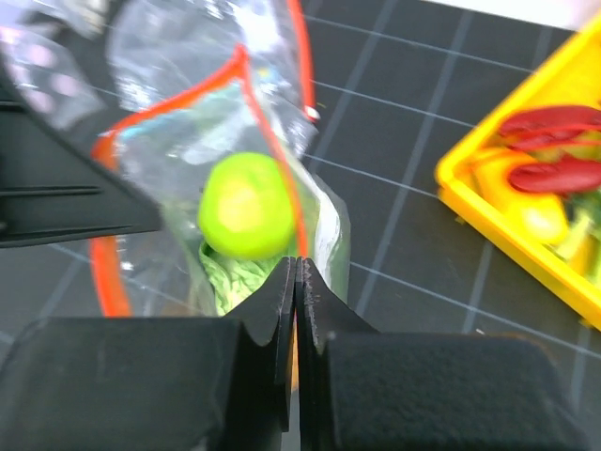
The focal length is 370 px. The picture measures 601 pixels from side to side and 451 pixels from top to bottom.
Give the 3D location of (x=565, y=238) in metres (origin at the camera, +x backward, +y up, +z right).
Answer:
(-0.362, -0.013, 0.262)

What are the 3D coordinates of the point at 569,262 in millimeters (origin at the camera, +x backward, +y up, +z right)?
(-368, -38, 271)

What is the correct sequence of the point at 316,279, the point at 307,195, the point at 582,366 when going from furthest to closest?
the point at 582,366, the point at 307,195, the point at 316,279

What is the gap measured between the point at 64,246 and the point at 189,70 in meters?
0.260

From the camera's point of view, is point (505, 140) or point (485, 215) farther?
point (505, 140)

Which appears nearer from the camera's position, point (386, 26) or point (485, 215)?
point (485, 215)

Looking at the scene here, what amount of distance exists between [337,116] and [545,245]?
271 millimetres

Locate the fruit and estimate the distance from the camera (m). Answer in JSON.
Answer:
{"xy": [246, 207], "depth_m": 0.228}

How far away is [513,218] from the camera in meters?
0.344

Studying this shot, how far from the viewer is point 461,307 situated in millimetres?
369

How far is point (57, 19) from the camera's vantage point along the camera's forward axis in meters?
0.557

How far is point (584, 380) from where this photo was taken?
337mm

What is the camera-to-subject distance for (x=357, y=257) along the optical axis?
0.396 meters

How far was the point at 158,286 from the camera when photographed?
1.292 feet

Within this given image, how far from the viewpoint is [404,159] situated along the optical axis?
0.435 meters

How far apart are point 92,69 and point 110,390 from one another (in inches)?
24.10

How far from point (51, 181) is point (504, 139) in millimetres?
383

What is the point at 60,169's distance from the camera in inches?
6.85
